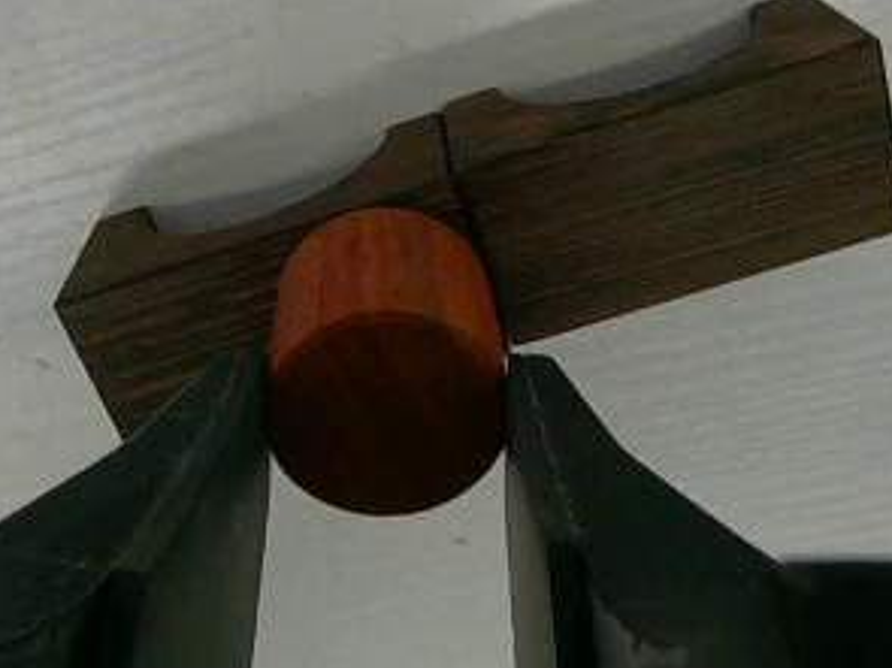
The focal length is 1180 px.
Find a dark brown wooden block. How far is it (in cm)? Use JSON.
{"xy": [748, 164], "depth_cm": 16.5}
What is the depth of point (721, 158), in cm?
16.4
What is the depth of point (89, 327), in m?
0.170
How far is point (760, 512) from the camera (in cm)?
23.0
